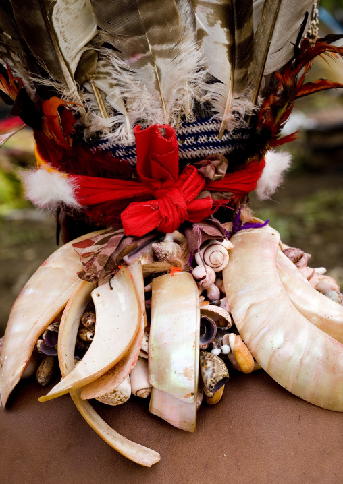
(1) What's the grasp width for the red feather at column 58, row 121 (mm)? A rough figure will do.
Solution: Around 26 millimeters
(2) Do you know how wide the spiral snail shell at column 213, row 256 is (mm)? A rough figure will do.
Solution: Around 27 millimeters
(3) Does the white downy feather at column 48, row 189 stretch wider than 43 millimeters? Answer yes or no.
Solution: No
(4) Compute the norm of the vector from the white downy feather at column 48, row 189 to the spiral snail shell at column 213, row 256. Use mm. A rough figure will do.
Solution: Around 146 millimeters
(5) How far off is the red feather at column 58, row 121 from whoever took this picture (mm)? A rough figure will do.
Solution: Around 470 millimeters
(6) In the real world, how long is the red cloth bow at column 158, row 186 (mm)? A rough figure will do.
Solution: Around 173 millimeters
(7) How big is the white downy feather at column 48, row 189 along its longest side (mm)? A rough figure will do.
Solution: Around 56 millimeters
